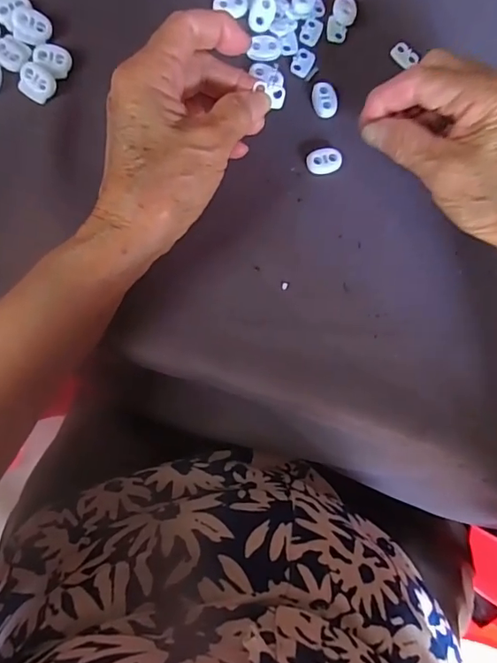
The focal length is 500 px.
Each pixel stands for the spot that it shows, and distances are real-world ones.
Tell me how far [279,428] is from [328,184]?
16.6cm

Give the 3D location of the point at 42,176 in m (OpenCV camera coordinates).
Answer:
(-0.125, -0.094, 0.301)

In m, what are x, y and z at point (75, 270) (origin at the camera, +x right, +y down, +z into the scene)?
(-0.082, -0.029, 0.237)

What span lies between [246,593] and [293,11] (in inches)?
13.84

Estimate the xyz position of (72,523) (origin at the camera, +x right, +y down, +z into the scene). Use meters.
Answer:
(-0.112, 0.122, 0.318)

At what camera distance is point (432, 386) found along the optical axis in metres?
0.314

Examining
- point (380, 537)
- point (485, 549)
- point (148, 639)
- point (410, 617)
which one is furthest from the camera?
point (485, 549)

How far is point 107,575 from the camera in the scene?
0.885 ft

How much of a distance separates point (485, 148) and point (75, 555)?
12.77 inches

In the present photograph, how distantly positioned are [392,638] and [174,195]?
26.4 cm

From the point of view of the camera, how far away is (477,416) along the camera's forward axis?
31.3cm

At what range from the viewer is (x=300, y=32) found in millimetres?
326

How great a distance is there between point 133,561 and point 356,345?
0.586 ft

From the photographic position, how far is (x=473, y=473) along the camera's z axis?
0.321m

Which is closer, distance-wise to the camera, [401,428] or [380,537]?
[401,428]

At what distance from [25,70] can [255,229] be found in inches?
6.49

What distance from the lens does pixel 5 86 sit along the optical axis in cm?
29.9

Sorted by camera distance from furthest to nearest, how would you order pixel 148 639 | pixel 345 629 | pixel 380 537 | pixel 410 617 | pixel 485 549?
pixel 485 549 > pixel 380 537 > pixel 410 617 > pixel 345 629 > pixel 148 639

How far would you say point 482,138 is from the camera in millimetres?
251

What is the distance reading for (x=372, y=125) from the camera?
0.292m

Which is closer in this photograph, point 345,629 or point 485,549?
point 345,629

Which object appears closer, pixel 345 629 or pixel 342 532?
pixel 345 629

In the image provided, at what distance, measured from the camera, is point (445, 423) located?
0.314 metres
